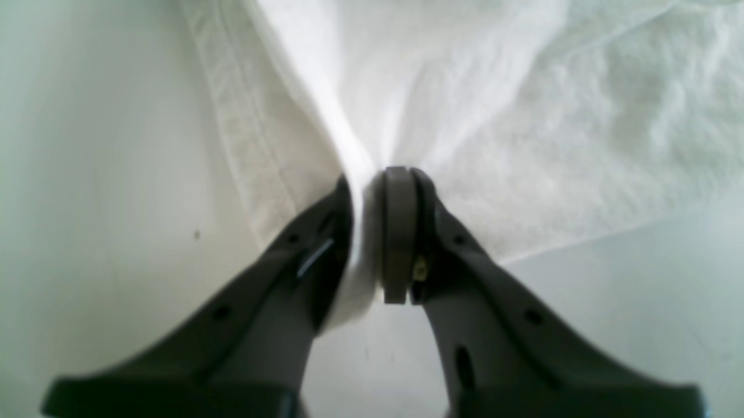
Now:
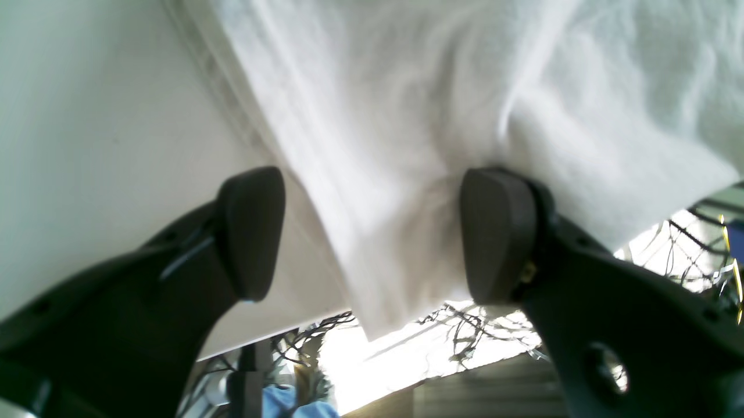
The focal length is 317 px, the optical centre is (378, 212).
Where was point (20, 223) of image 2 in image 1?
out of view
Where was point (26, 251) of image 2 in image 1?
out of view
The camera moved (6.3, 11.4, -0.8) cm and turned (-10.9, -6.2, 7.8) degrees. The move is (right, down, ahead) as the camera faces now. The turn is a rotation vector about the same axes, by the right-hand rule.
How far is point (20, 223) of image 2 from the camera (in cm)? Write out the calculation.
In image 1: out of view, so can't triangulate
Estimated depth ≈ 15.7 cm
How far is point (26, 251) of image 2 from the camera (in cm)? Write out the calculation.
In image 1: out of view, so can't triangulate
Estimated depth ≈ 15.9 cm
